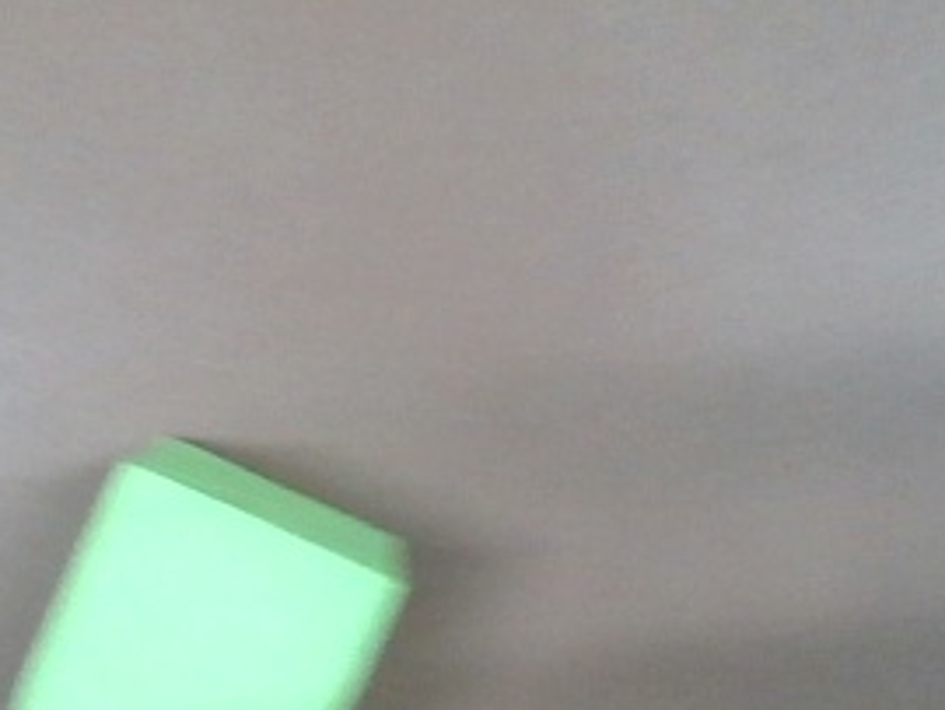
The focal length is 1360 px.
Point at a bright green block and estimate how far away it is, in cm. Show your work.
Pixel: (225, 606)
Edges: (72, 566), (356, 694)
Apparent span = sqrt((356 - 72)**2 + (694 - 566)**2) = 312 px
Physical span ~ 6.4 cm
Depth = focal length * physical span / apparent span = 1360 * 6.4 / 312 = 27.9 cm
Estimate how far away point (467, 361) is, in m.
0.328
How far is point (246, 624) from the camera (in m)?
0.277
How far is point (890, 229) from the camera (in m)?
0.321
